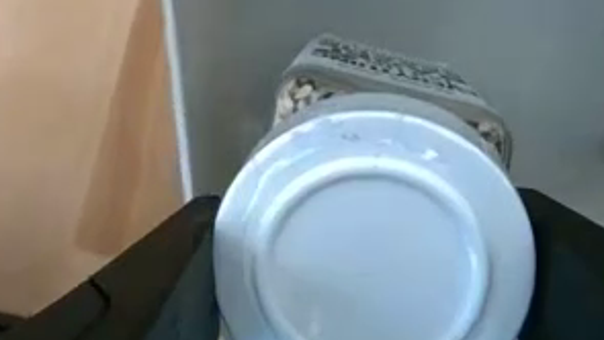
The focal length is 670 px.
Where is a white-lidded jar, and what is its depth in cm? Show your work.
Location: (375, 252)
Endpoints: (216, 253), (533, 253)
Size in pixels = 533 - 216 = 317 px
Actual size ≈ 4.3 cm
Depth = focal length * actual size / size in pixels = 670 * 4.3 / 317 = 9.1 cm
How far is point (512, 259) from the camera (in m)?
0.087
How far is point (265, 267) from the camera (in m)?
0.089
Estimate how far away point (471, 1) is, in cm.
20.7
